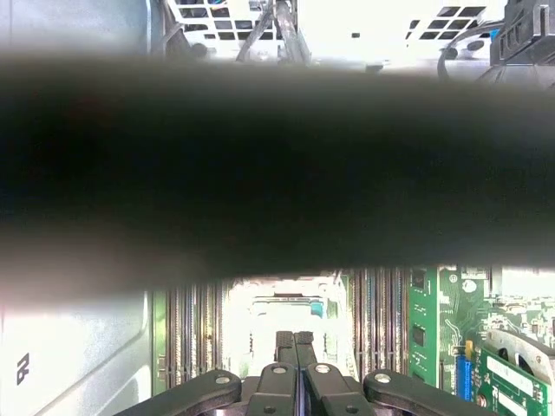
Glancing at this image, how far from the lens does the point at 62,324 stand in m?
0.14

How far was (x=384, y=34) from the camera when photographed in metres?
0.23

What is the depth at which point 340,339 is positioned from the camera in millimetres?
225

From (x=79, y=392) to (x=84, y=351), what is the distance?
1.7cm

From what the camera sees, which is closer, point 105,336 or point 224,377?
point 224,377

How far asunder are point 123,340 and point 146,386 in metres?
0.05

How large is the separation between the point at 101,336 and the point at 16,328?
0.06m

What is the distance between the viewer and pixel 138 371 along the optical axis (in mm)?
212

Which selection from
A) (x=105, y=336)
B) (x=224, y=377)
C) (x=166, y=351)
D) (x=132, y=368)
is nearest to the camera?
(x=224, y=377)

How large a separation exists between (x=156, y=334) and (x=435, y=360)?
173mm

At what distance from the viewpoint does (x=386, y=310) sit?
0.739 feet

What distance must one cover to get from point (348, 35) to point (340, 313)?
18.7 centimetres

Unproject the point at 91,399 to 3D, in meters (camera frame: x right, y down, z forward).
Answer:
(-0.086, 0.088, 0.160)

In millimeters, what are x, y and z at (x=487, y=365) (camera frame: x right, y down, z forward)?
(124, 89, 198)

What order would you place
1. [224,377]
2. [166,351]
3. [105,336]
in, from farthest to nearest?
1. [166,351]
2. [105,336]
3. [224,377]

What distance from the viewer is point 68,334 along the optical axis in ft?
0.47

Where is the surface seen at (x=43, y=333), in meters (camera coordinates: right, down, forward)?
(-0.086, 0.045, 0.127)

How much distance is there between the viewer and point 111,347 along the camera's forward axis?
17.9 centimetres

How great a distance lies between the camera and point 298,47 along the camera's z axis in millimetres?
161

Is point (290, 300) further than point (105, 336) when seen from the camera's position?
Yes

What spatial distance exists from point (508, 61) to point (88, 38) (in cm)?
21.0

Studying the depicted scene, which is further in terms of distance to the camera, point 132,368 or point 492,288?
point 492,288

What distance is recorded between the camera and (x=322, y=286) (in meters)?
0.23
